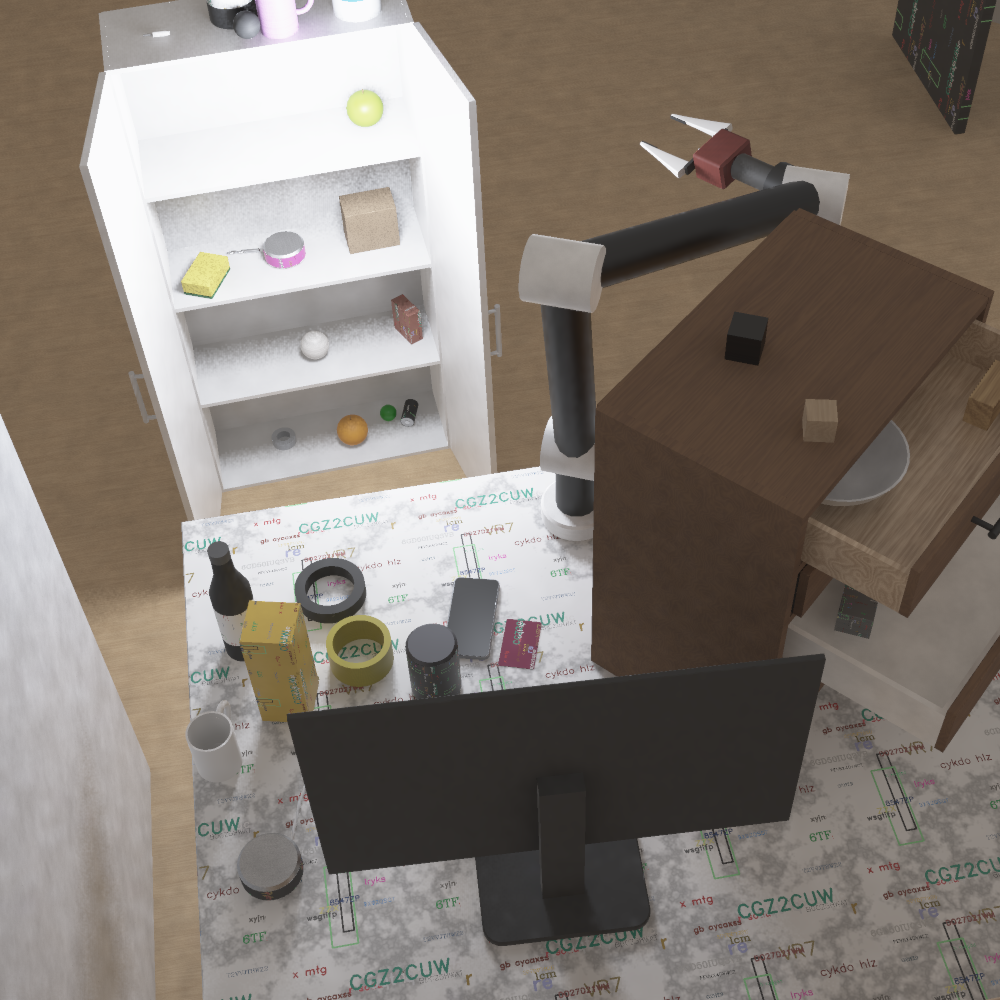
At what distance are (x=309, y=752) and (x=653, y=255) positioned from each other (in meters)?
0.795

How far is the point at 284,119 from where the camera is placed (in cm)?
292.9

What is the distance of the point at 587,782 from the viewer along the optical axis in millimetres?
1782

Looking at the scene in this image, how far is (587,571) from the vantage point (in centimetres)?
230.7

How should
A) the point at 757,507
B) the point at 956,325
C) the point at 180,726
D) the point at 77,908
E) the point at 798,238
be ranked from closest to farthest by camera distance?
the point at 757,507 < the point at 956,325 < the point at 798,238 < the point at 77,908 < the point at 180,726

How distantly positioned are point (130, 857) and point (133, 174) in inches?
48.47

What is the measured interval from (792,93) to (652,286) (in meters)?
0.949

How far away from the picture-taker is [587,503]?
7.600ft

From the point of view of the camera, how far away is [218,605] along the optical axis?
6.953 ft

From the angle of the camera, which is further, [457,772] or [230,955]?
[230,955]

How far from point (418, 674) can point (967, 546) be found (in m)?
0.779

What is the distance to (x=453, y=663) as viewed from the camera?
6.885ft

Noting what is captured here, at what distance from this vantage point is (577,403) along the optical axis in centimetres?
210.0

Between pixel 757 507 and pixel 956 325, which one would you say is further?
pixel 956 325

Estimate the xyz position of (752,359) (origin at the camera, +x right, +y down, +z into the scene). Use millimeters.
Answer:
(310, -173, 1825)

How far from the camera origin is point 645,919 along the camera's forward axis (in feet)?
6.308

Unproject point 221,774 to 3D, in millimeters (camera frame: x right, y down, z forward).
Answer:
(-389, 384, 2075)
